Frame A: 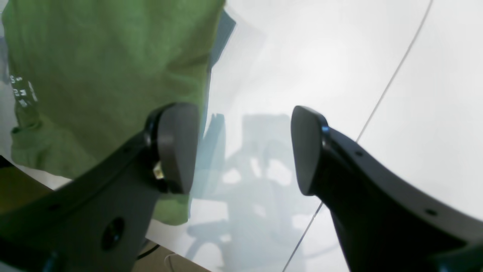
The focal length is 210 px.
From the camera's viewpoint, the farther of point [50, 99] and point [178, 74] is point [50, 99].
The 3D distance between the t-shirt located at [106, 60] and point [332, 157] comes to 22.6 cm.
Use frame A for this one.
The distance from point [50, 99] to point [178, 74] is 16.2 cm.
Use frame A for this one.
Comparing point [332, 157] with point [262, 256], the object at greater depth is point [262, 256].
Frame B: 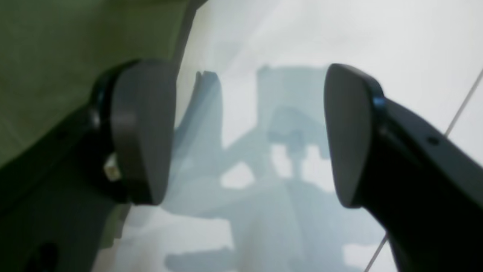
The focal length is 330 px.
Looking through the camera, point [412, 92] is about 15.4 cm away.
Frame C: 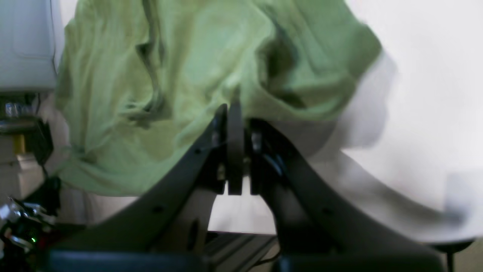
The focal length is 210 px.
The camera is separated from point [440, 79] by 9.6 cm.
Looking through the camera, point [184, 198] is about 6.2 cm away.
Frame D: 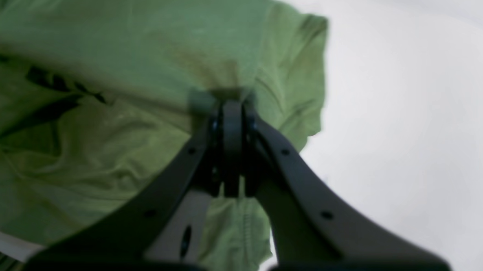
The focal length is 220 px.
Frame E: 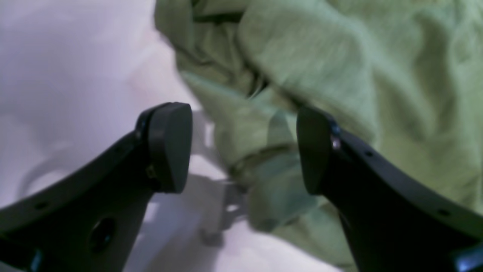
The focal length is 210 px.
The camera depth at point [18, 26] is 17.4 cm.
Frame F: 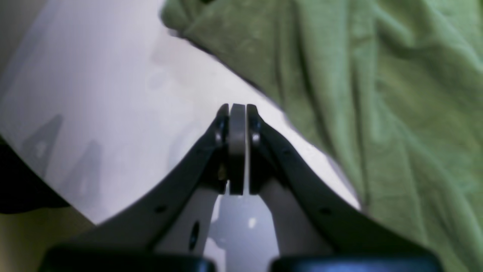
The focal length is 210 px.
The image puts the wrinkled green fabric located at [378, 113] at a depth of 15.3 cm.
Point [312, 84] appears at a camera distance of 14.9 cm.
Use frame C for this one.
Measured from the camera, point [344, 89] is 11.1 cm away.
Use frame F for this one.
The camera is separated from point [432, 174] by 14.0 cm.
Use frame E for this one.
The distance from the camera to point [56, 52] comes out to 17.6 cm.
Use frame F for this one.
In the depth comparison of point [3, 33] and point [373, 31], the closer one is point [373, 31].
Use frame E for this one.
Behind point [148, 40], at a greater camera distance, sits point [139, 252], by 2.9 cm.
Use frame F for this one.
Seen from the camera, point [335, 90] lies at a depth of 14.7 cm.
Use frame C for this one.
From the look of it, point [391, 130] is 11.1 cm from the camera.
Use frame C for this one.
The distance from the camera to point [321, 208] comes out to 5.8 cm.
